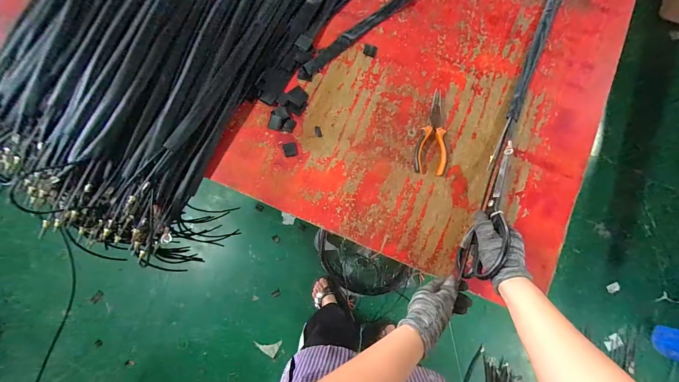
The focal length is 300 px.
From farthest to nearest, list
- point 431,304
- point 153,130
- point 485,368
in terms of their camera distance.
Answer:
point 485,368 → point 153,130 → point 431,304

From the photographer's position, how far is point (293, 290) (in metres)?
1.281

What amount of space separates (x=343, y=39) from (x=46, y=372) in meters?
1.717

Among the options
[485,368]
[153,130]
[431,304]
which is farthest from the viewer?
[485,368]

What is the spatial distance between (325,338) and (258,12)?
3.483 feet

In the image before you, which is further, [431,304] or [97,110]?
[97,110]

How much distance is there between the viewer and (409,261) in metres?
0.521

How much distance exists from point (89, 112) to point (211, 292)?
94.7cm

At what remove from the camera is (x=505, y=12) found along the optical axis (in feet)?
1.999

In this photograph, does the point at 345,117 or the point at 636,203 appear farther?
the point at 636,203

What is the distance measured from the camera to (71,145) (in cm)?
52.9

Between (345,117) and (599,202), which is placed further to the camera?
(599,202)

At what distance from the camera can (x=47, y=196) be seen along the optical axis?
527 mm

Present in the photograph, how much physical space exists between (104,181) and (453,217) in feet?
2.049

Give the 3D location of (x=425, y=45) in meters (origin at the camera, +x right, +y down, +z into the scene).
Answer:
(0.172, -0.292, 0.596)

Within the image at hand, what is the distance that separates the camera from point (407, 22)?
0.605m

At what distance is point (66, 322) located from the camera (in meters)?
1.311

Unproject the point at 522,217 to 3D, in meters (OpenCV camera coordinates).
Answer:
(0.329, 0.047, 0.534)

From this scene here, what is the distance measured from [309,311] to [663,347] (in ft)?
4.648

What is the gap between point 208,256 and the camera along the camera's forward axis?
1.311 metres

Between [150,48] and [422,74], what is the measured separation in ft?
1.710

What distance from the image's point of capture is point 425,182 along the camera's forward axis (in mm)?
544

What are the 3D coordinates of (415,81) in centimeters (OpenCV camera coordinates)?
(14.8, -21.5, 58.3)
